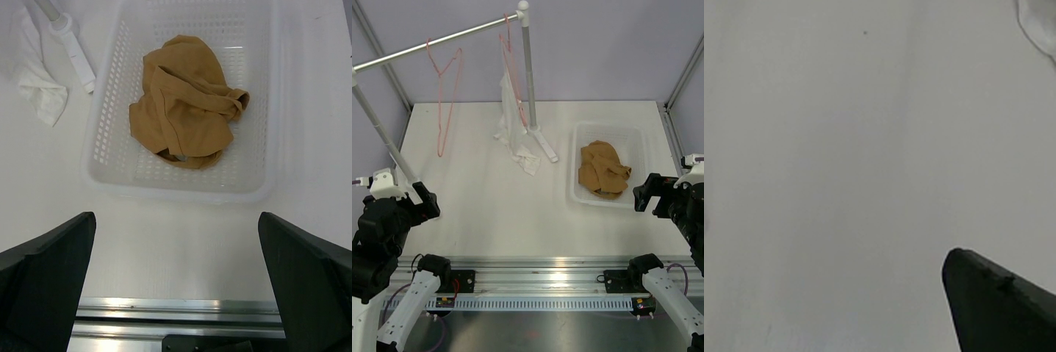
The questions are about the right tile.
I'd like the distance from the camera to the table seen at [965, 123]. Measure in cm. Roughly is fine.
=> 51 centimetres
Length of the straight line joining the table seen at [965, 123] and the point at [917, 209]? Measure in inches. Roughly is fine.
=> 4 inches
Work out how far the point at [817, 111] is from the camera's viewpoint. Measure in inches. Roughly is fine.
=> 18 inches
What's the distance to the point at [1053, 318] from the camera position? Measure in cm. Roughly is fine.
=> 10 centimetres
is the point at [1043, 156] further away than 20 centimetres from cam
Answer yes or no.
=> yes
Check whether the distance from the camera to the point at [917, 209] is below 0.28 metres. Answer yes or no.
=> no
